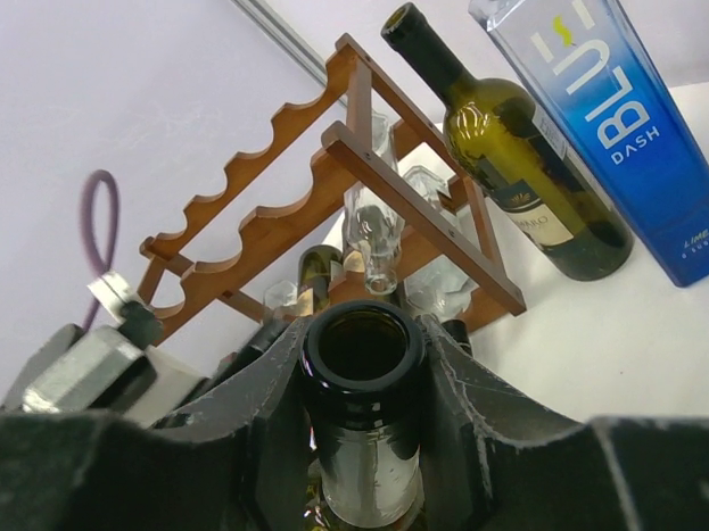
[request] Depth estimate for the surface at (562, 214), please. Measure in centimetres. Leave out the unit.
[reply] 39.6
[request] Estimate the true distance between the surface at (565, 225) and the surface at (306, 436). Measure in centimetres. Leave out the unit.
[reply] 34.5
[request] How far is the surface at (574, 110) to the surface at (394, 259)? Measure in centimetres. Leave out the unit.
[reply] 21.4
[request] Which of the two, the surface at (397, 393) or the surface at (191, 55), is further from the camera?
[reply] surface at (191, 55)
